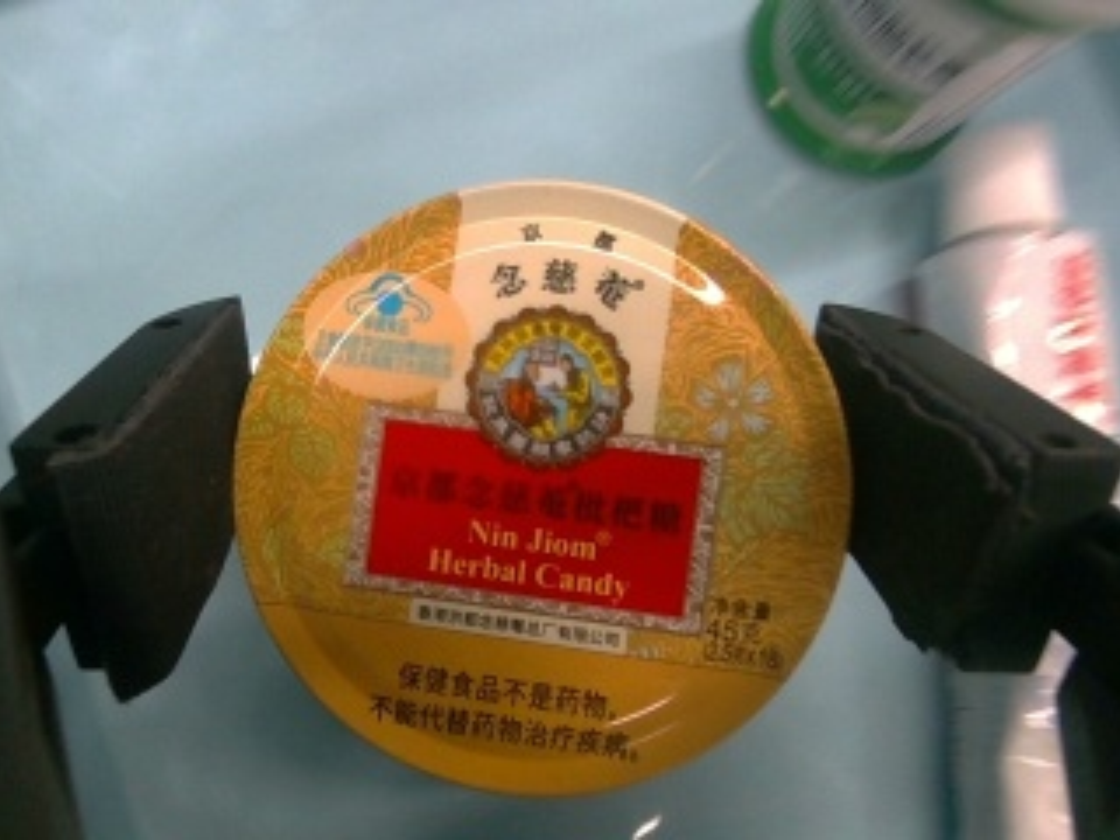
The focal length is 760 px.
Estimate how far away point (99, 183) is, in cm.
12.1
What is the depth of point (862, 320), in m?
0.086
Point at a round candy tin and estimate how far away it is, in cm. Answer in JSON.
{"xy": [544, 477], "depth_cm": 7.2}
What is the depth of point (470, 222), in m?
0.075
